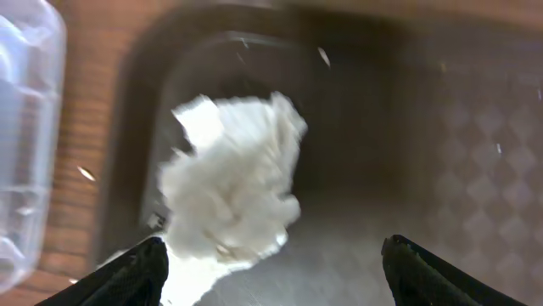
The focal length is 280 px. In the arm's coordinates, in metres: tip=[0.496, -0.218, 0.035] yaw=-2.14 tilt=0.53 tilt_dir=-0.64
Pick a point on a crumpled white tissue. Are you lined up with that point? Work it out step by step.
Crumpled white tissue: at (233, 184)
Where the gripper would land: (270, 245)
Error right in the picture ≈ -0.013 m
Error up in the picture ≈ 0.024 m
Picture right, in the arm's axes = (cos(yaw), sin(yaw)) = (cos(-2.14), sin(-2.14)) = (-0.539, -0.842)
Picture up, in the arm's axes = (-sin(yaw), cos(yaw)) = (0.842, -0.539)
Move = error right * picture right + error up * picture up = -0.013 * (-0.539, -0.842) + 0.024 * (0.842, -0.539) = (0.027, -0.002) m
Target = tip + move = (0.496, -0.218) + (0.027, -0.002) = (0.523, -0.220) m
Distance to move = sqrt(0.027^2 + (-0.002)^2) = 0.027 m
Lined up (within 0.02 m)? 0.027 >= 0.02, so no
